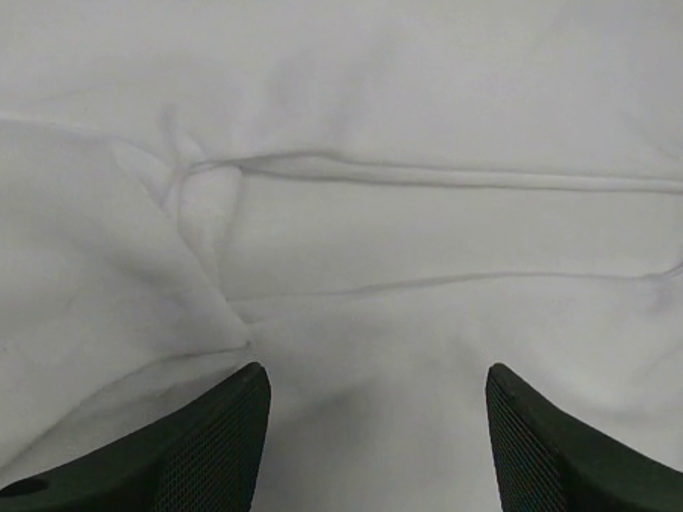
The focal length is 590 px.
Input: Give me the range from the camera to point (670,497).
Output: It's about 0.063 m away.
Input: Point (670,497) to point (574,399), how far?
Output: Somewhere around 0.149 m.
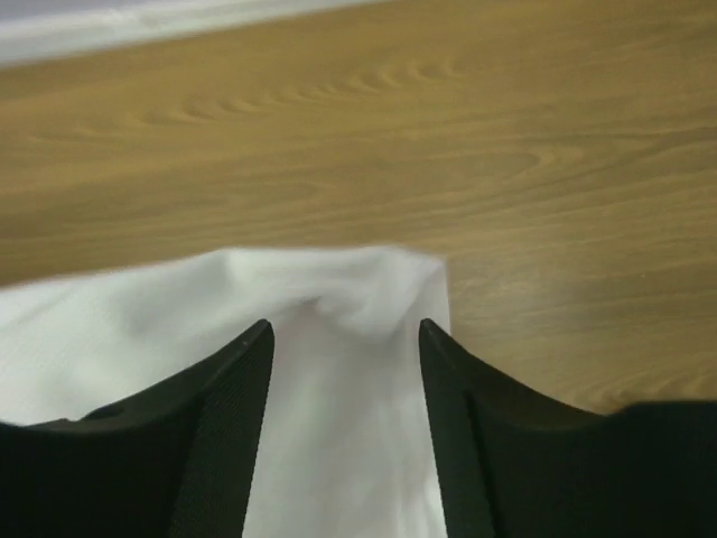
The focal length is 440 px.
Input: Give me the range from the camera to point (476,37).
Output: It's about 0.312 m away.
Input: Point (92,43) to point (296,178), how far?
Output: Somewhere around 0.212 m.
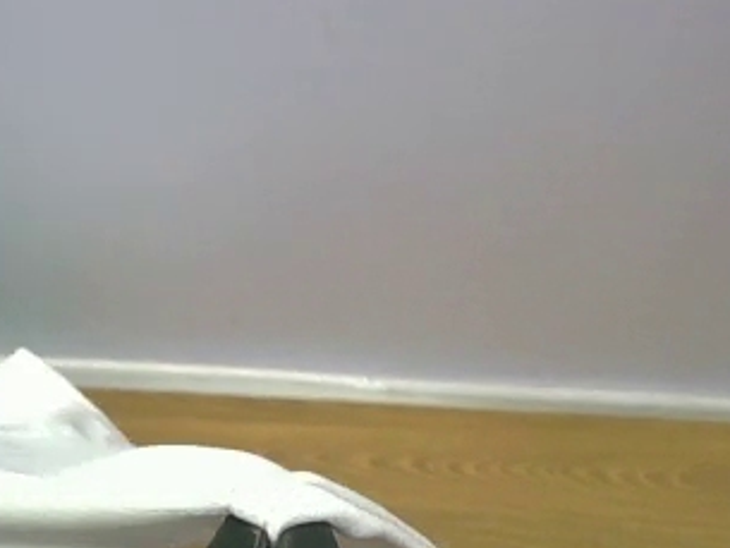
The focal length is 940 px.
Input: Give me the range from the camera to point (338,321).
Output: It's about 0.798 m away.
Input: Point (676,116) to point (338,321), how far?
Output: Somewhere around 0.318 m.
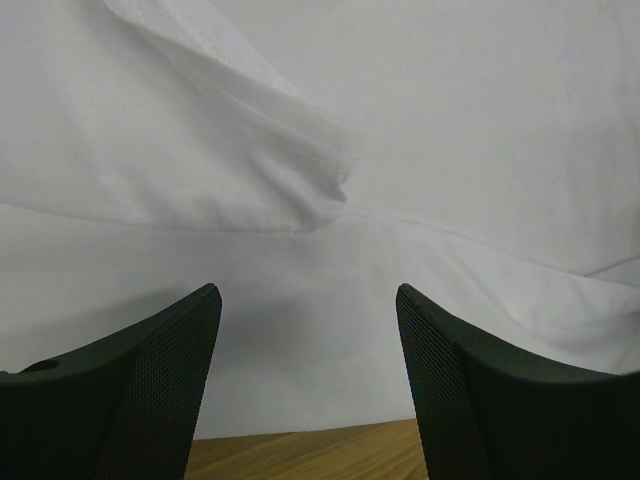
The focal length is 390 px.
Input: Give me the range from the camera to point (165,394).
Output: It's about 0.100 m away.
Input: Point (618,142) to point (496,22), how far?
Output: Somewhere around 0.154 m.
